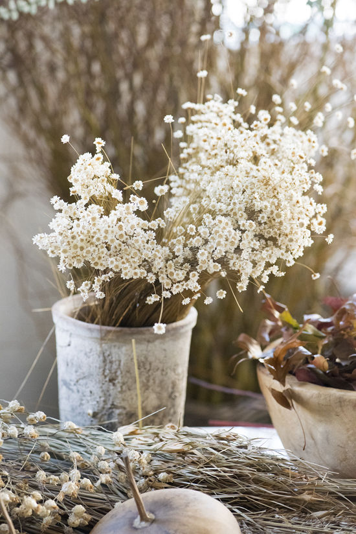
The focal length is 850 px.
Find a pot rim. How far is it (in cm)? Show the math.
Pixel: (96, 330)
Opposite edges: (52, 315), (193, 326)
Apparent span = √((193 − 52)² + (326 − 315)²) = 141 px
Physical span ≈ 15.2 cm
Depth = focal length × physical span ÷ apparent span = 850 × 15.2 ÷ 141 = 91.6 cm
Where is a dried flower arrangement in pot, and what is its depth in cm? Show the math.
Pixel: (176, 242)
Opposite edges: (59, 382), (285, 120)
Apparent span = √((285 − 59)² + (382 − 120)²) = 346 px
Physical span ≈ 33.6 cm
Depth = focal length × physical span ÷ apparent span = 850 × 33.6 ÷ 346 = 82.5 cm
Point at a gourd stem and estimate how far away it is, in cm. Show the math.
Pixel: (136, 493)
Opposite edges: (123, 455), (147, 522)
Apparent span = √((147 − 123)² + (522 − 455)²) = 71 px
Physical span ≈ 5.6 cm
Depth = focal length × physical span ÷ apparent span = 850 × 5.6 ÷ 71 = 67.0 cm
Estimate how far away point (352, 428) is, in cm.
80.1
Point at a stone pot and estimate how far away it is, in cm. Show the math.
Pixel: (115, 372)
Opposite edges: (57, 358), (185, 382)
Apparent span = √((185 − 57)² + (382 − 358)²) = 130 px
Physical span ≈ 13.9 cm
Depth = focal length × physical span ÷ apparent span = 850 × 13.9 ÷ 130 = 90.9 cm
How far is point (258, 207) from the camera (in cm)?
79.4
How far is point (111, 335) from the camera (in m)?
0.87
